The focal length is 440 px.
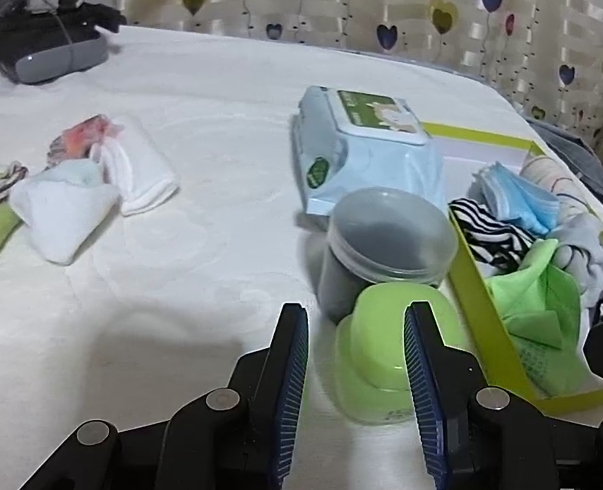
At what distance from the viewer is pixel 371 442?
0.641ft

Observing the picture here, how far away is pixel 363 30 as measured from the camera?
2.395 feet

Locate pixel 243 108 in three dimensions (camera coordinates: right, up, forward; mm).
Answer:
(-60, 135, 419)

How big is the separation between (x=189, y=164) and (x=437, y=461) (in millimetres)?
307

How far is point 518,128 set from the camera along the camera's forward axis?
502mm

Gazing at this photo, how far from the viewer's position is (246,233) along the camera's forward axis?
0.956ft

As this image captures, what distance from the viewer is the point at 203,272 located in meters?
0.261

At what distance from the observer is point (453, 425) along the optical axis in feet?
0.241

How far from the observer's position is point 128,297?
23.8 centimetres

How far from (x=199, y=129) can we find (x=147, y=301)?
19.3 centimetres

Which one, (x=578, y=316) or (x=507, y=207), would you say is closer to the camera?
(x=578, y=316)

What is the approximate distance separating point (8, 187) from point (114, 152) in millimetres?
86

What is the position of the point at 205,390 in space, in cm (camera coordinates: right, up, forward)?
(-4.8, -7.3, 20.5)

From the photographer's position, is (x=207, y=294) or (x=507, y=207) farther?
(x=507, y=207)

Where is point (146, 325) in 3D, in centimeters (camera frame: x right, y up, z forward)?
(-8.5, -4.5, 22.6)

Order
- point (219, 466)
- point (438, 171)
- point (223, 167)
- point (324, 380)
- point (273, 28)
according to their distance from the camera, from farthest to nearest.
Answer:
point (273, 28) > point (223, 167) > point (438, 171) > point (324, 380) > point (219, 466)

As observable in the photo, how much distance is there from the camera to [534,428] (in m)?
0.067

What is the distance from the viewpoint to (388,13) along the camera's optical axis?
2.233ft

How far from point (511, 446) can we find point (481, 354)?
0.184 meters

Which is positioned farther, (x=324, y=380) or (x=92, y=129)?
(x=92, y=129)

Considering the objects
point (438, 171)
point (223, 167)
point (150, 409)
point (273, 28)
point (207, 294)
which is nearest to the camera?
point (150, 409)

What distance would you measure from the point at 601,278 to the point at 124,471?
29.7 cm

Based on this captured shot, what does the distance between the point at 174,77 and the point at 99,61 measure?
0.362 ft
